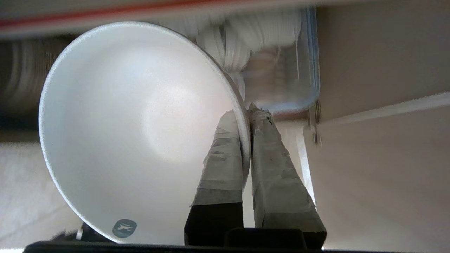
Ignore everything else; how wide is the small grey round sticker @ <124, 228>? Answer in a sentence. The small grey round sticker @ <124, 228> has a width of 0.5 in.
